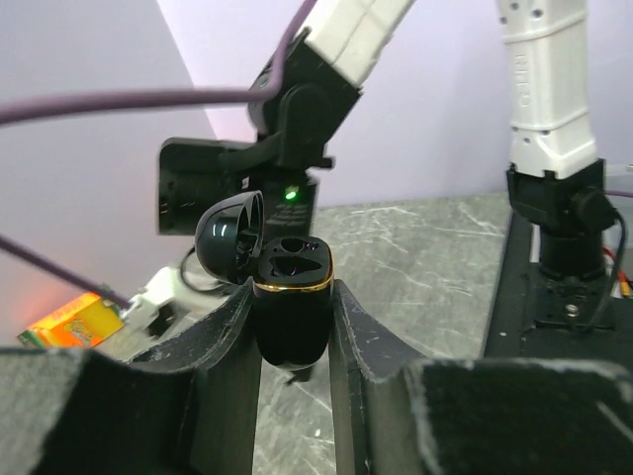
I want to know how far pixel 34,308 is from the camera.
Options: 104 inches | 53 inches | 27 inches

27 inches

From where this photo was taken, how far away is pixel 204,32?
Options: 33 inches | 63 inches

33 inches

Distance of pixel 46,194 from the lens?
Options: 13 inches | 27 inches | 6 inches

27 inches

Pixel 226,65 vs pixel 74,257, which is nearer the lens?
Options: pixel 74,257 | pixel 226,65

pixel 74,257

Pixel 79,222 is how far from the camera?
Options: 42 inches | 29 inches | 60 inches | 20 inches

29 inches

